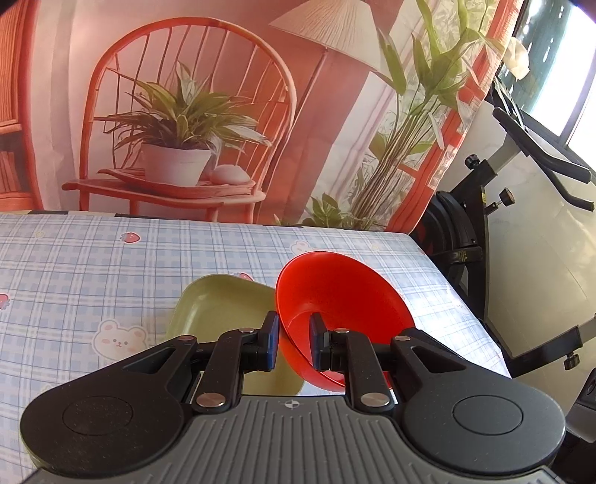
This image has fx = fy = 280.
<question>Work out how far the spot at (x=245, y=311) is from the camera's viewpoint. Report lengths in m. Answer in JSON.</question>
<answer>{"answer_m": 0.316}</answer>
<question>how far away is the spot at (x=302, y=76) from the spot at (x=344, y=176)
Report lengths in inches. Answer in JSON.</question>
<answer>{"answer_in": 11.1}</answer>
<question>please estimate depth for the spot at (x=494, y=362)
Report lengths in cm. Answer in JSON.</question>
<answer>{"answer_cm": 41.6}</answer>
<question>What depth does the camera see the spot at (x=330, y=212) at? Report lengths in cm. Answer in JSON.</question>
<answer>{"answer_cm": 73.1}</answer>
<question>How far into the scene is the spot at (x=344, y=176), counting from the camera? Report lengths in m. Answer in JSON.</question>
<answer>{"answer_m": 0.661}</answer>
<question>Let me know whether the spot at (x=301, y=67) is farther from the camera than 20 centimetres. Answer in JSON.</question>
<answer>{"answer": true}</answer>
